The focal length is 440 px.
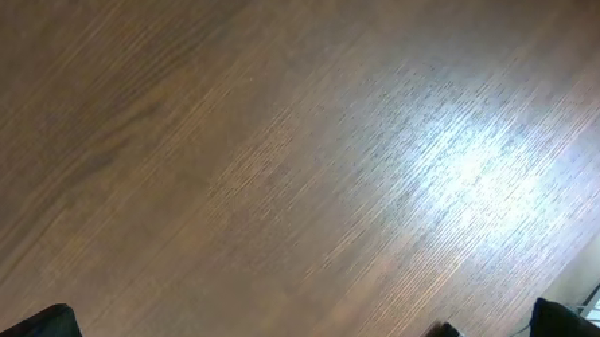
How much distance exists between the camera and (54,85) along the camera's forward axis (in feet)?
1.006

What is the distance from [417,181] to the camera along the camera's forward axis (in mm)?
380

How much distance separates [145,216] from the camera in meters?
0.337

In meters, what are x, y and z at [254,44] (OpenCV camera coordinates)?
(-0.034, -0.094, 0.331)

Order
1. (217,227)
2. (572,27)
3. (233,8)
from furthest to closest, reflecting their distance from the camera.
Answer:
(572,27), (217,227), (233,8)

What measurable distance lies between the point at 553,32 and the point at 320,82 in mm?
212

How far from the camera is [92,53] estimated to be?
308 mm

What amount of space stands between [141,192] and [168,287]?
0.270ft

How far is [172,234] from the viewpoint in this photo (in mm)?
344

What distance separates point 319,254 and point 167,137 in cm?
15.8

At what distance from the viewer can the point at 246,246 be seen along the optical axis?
0.359 meters

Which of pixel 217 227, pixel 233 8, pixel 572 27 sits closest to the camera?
pixel 233 8

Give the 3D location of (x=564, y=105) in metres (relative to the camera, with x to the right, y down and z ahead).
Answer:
(0.237, -0.057, 0.397)

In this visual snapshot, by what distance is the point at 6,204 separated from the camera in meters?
0.314

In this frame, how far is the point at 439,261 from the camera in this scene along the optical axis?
39.9 centimetres

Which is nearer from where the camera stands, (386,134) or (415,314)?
(386,134)

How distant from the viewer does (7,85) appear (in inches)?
11.82

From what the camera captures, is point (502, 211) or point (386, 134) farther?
point (502, 211)

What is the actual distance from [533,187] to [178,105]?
1.059 feet

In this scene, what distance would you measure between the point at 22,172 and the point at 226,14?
19.0cm

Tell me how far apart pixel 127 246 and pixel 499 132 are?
329mm

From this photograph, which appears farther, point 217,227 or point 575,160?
point 575,160

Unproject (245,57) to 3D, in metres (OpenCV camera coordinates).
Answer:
(-0.042, -0.085, 0.331)
